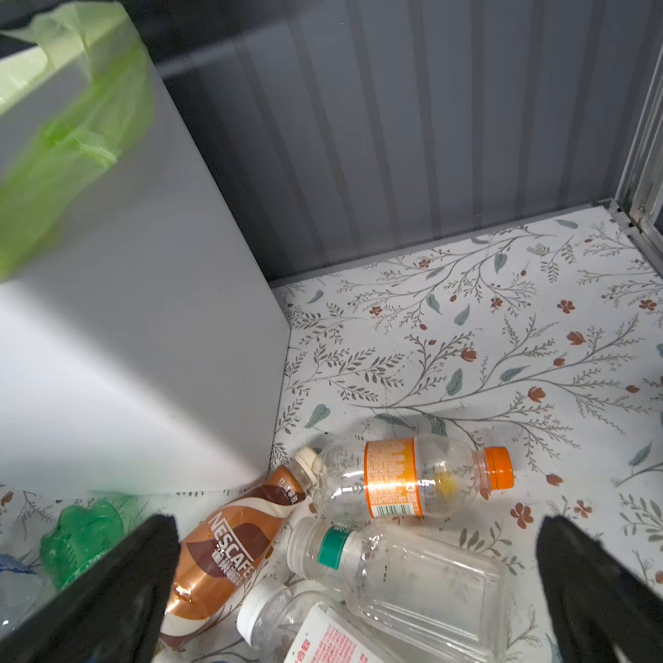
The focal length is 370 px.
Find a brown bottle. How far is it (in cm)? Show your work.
Location: (224, 548)
Opposite edges: (202, 521), (255, 569)
Size in pixels = sqrt((255 - 202)**2 + (569 - 521)**2) = 72 px
True size ~ 5.6 cm
Distance = focal length * true size / size in pixels = 370 * 5.6 / 72 = 28.8 cm
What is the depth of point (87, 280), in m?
0.195
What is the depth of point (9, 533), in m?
0.412
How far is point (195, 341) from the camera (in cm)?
28.2
